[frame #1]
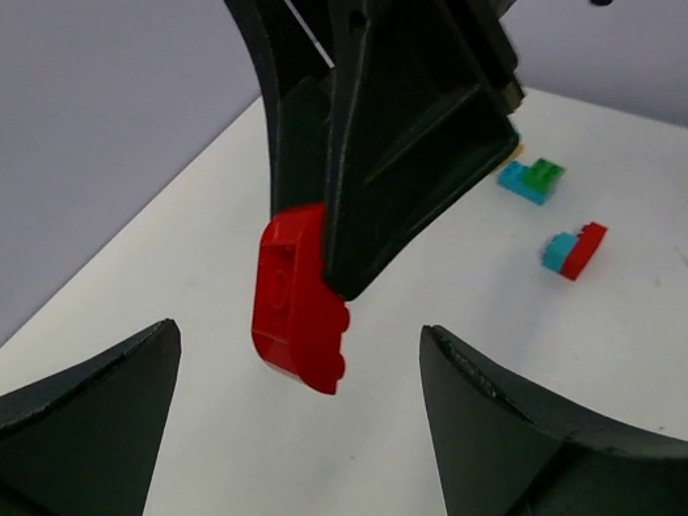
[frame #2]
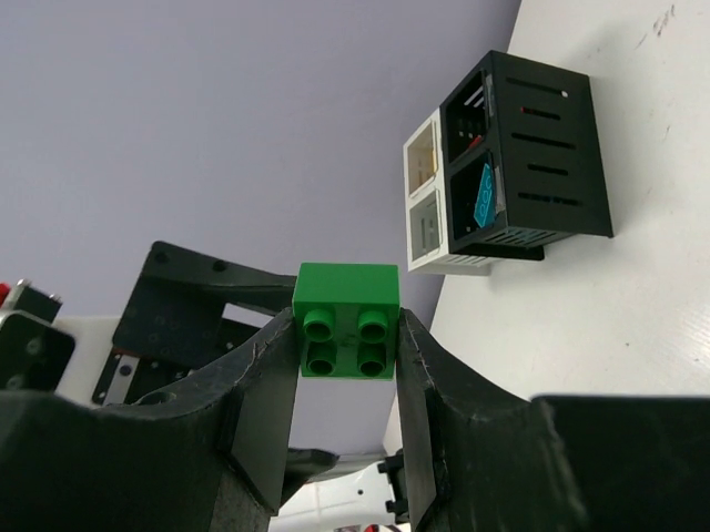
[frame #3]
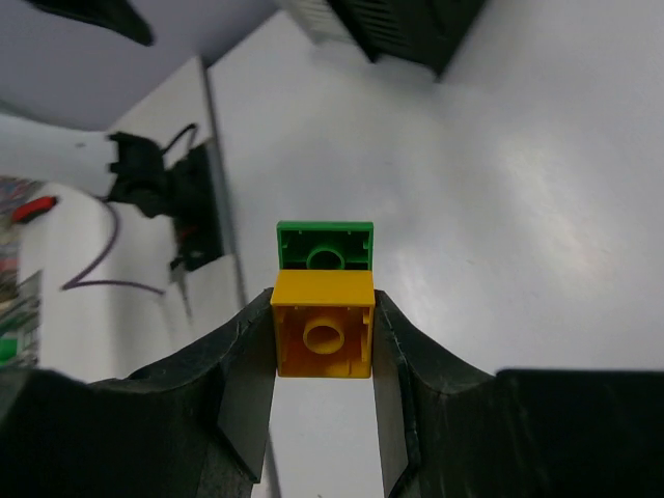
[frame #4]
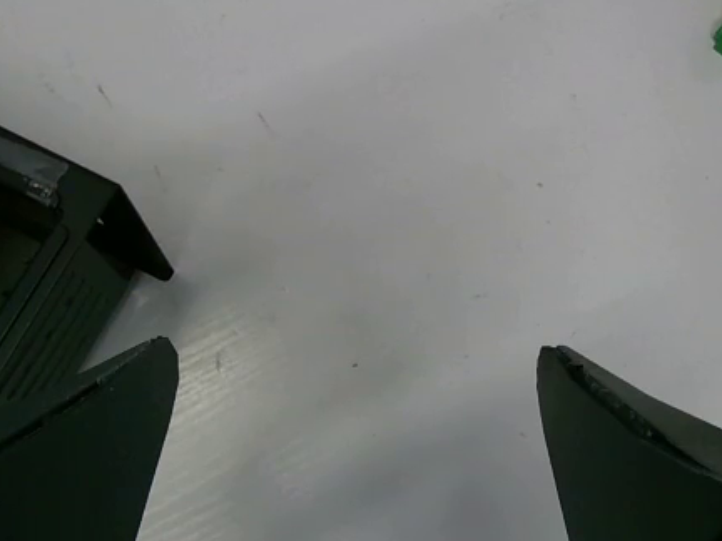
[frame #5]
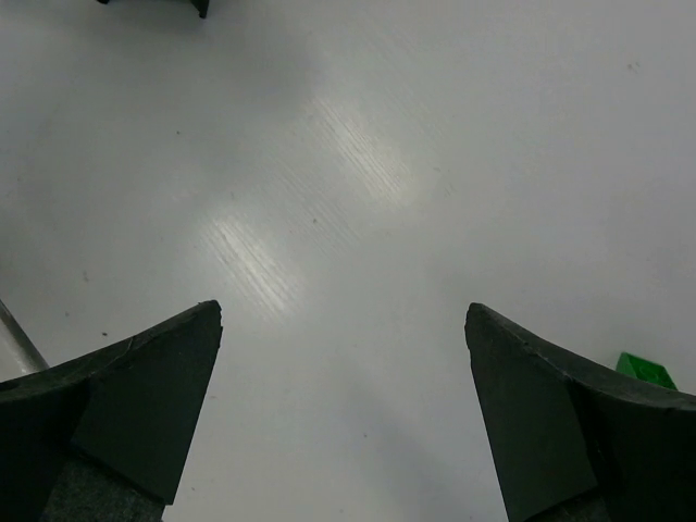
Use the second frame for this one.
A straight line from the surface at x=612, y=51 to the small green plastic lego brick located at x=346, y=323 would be 476mm long.
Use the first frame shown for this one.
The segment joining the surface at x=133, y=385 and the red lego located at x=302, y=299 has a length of 59mm.
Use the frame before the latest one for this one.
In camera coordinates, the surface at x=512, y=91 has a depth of 390mm.
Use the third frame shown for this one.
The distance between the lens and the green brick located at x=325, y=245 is 144mm.
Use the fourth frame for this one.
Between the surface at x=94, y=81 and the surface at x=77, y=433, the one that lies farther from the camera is the surface at x=94, y=81.
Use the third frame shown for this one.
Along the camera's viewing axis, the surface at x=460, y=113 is 437mm out.
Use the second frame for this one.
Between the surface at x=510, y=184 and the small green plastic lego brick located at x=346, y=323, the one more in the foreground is the small green plastic lego brick located at x=346, y=323.
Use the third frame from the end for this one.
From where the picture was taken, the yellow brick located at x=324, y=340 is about 131mm away.
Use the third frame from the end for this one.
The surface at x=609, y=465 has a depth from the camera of 30mm.
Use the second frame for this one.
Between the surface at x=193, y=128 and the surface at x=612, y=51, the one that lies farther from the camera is the surface at x=193, y=128.
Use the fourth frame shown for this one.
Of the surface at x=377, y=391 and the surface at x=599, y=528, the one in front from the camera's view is the surface at x=599, y=528.
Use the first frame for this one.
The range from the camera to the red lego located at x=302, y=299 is 157mm.
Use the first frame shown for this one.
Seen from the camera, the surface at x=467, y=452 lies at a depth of 107mm.
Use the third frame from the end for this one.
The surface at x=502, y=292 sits 373mm from the camera.
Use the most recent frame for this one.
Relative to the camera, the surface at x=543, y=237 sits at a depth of 339mm.
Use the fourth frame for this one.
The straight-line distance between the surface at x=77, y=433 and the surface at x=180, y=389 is 230mm.
